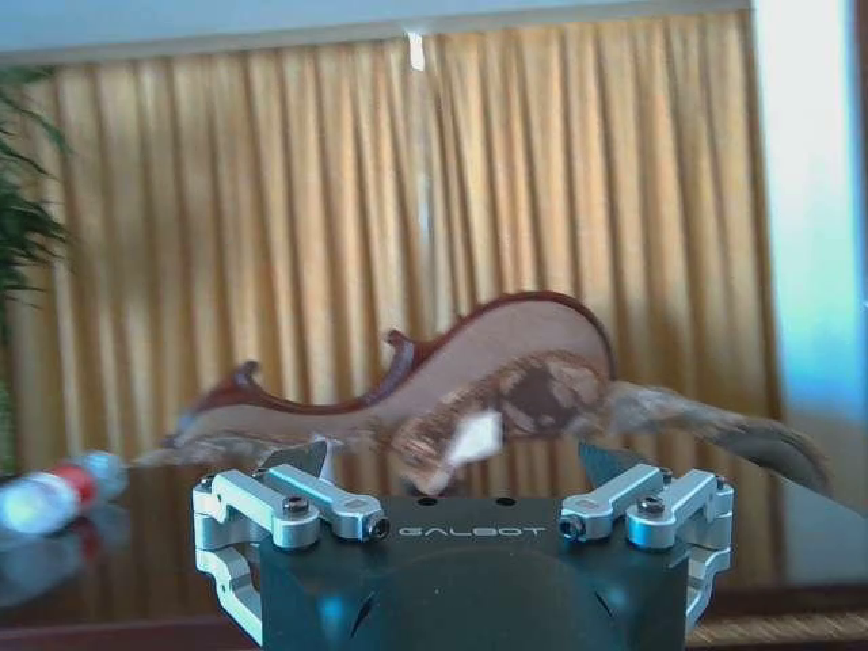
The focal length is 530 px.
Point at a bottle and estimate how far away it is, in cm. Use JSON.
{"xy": [41, 502], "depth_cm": 54.4}
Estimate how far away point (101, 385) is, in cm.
254.1
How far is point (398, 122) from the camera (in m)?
2.51
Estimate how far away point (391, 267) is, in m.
2.50
